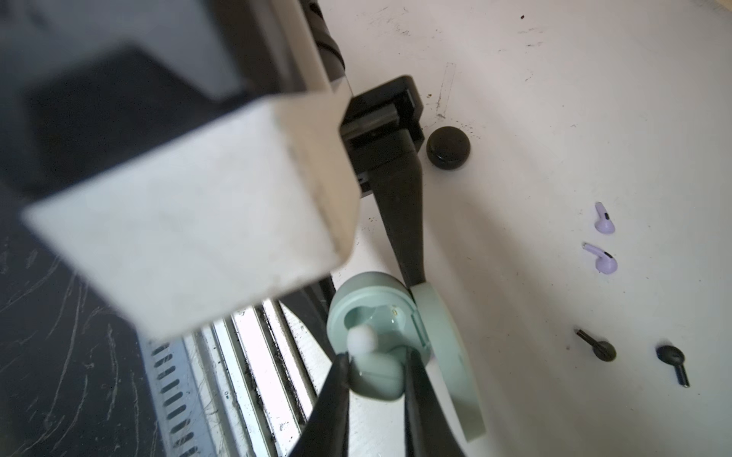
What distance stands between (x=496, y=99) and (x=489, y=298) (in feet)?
0.767

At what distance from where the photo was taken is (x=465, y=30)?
1.202 ft

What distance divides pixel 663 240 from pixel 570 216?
0.094 meters

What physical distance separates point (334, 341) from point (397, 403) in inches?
6.53

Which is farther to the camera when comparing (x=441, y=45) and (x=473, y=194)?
(x=441, y=45)

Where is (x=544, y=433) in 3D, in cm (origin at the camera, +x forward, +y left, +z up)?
(22.2, -14.6, -17.2)

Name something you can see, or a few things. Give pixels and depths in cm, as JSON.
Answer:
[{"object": "earbud", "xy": [378, 373], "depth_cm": 8.5}]

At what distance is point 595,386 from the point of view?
0.231 metres

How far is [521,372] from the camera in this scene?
23.6cm

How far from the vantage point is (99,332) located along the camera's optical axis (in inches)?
9.95

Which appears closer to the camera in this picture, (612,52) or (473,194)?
(473,194)

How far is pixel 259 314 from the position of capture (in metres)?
0.259

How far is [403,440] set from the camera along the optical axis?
0.732ft

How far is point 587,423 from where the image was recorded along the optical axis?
223mm

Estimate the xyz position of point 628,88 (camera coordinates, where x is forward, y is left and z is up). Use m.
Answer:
(0.330, -0.325, 0.161)

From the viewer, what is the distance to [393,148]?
0.097m

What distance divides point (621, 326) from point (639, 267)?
2.49 inches

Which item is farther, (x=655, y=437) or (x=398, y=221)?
(x=655, y=437)
